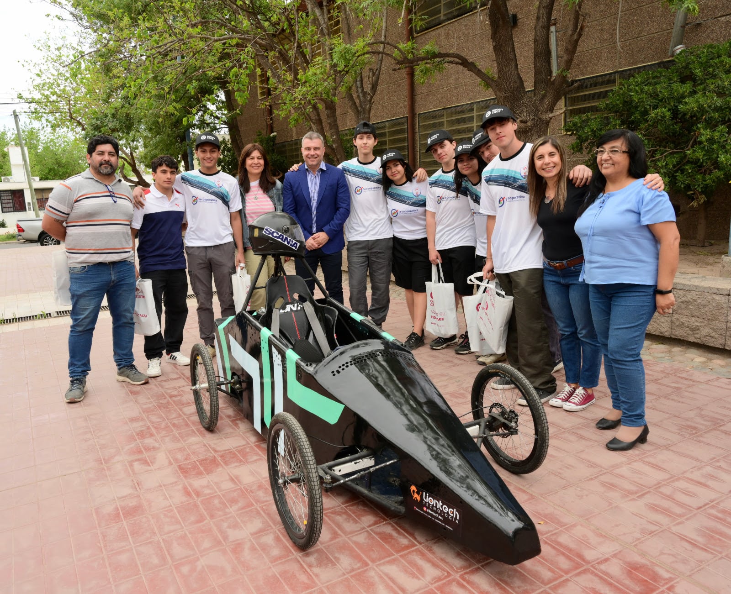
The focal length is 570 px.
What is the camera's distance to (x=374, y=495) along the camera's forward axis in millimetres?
2934

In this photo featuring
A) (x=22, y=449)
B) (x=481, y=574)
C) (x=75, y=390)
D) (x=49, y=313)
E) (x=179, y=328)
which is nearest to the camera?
(x=481, y=574)

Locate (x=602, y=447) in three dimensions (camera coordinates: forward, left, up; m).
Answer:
(3.85, -1.59, -1.01)

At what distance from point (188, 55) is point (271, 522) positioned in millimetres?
9180

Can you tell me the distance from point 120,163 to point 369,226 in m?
27.4

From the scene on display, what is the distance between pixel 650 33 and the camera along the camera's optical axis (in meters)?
8.48

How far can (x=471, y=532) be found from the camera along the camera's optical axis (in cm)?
251

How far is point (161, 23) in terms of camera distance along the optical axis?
9492mm

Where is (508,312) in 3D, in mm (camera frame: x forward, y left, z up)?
(5016, -1248, -140)

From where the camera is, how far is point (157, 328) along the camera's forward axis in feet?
18.9

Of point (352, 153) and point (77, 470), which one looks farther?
point (352, 153)

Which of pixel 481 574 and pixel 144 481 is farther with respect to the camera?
pixel 144 481

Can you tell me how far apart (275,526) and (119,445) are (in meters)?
1.78

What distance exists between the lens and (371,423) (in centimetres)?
288

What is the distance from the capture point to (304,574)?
2.74m

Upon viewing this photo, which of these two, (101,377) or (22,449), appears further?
(101,377)

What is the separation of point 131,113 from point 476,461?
16980 millimetres

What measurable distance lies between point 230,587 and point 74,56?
516 inches

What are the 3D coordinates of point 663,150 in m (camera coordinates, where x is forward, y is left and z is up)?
(6.82, -3.54, 1.74)

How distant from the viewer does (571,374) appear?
15.0 ft

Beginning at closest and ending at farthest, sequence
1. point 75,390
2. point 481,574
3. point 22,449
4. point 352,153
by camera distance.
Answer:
point 481,574 < point 22,449 < point 75,390 < point 352,153

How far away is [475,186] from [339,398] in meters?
3.21

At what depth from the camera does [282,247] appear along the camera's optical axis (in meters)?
4.29
